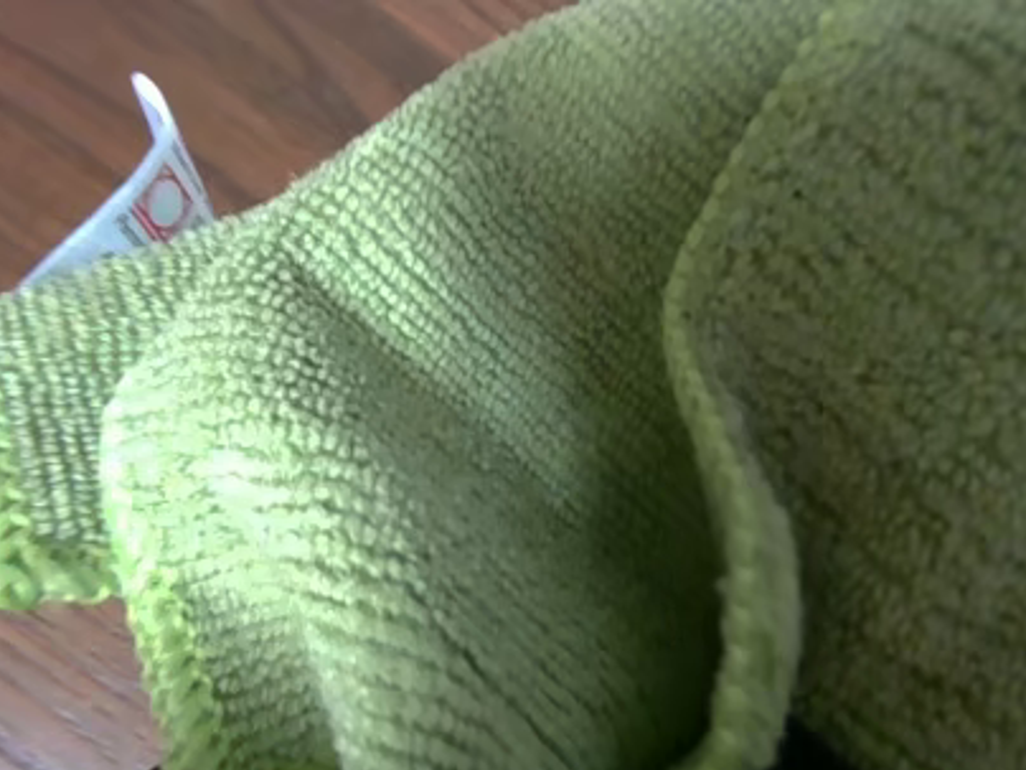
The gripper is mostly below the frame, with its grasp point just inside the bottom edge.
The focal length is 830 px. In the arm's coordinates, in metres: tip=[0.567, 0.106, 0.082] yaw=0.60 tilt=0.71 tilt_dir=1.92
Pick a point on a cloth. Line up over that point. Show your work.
Cloth: pixel (727, 397)
Where the gripper would land: (495, 750)
Gap right in the picture ≈ 0.016 m
Gap up in the picture ≈ 0.035 m
Picture right, in the arm's axes = (cos(yaw), sin(yaw)) = (cos(0.60), sin(0.60)) = (0.825, 0.565)
Picture up, in the arm's axes = (-sin(yaw), cos(yaw)) = (-0.565, 0.825)
Move = gap right × picture right + gap up × picture up = 0.016 × (0.825, 0.565) + 0.035 × (-0.565, 0.825) = (-0.007, 0.038) m
Target = tip + move = (0.567, 0.106) + (-0.007, 0.038) = (0.560, 0.144) m
Length of the move = √((-0.007)² + 0.038²) = 0.039 m
Lined up to begin with (within 0.02 m)? 0.039 ≥ 0.02, so no
